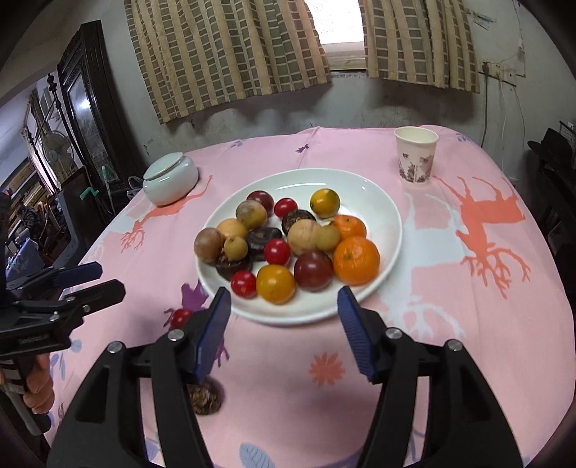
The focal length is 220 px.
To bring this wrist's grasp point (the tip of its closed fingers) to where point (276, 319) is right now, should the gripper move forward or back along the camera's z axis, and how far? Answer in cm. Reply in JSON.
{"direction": "forward", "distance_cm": 5.1}

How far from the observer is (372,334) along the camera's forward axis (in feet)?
0.255

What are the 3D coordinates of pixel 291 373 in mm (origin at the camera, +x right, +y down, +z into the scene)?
(6, 125, 172)

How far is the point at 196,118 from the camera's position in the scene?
101.9 cm

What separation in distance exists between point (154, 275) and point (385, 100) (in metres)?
0.995

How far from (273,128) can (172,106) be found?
0.575 metres

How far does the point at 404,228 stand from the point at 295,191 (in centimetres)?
17.5

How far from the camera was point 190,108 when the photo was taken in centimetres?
89.0

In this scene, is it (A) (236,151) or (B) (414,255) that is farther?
(A) (236,151)

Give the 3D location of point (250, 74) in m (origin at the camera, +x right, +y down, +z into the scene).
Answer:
(-0.143, -0.656, 0.723)

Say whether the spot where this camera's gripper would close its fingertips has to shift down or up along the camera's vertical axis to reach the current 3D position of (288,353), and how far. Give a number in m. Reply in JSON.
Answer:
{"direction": "down", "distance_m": 0.074}

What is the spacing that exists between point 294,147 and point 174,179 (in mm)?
275

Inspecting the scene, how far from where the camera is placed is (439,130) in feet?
1.339

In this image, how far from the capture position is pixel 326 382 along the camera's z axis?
15.9 centimetres

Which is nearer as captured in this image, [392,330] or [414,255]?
[392,330]

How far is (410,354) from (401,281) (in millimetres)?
167

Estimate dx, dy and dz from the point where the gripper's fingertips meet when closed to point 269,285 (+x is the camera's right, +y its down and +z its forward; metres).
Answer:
(-0.016, 0.010, 0.075)

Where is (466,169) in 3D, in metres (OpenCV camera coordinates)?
(0.341, -0.125, 0.300)

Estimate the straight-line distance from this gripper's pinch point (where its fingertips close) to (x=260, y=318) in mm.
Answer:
70

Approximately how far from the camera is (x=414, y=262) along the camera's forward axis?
0.218 m

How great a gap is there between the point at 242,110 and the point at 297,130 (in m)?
0.288

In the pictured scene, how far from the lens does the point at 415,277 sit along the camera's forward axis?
205mm

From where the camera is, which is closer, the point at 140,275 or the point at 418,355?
the point at 418,355

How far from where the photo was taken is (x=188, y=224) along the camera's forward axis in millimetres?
365

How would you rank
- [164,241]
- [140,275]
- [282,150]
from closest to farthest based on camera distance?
[140,275] → [164,241] → [282,150]

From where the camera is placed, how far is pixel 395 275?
21.6 cm

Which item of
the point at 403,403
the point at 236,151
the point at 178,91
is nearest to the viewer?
the point at 403,403
